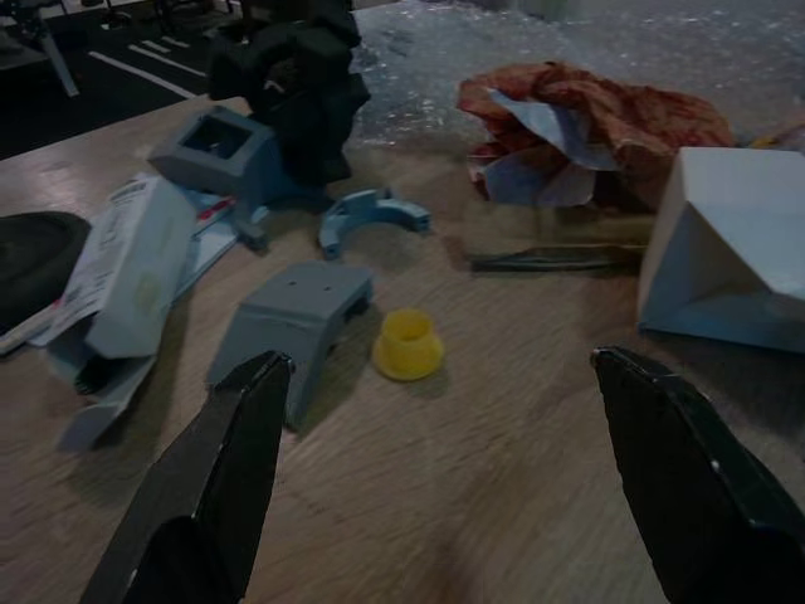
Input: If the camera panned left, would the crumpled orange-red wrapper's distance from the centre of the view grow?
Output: yes
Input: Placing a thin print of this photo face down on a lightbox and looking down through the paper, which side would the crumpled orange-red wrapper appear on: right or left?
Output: left
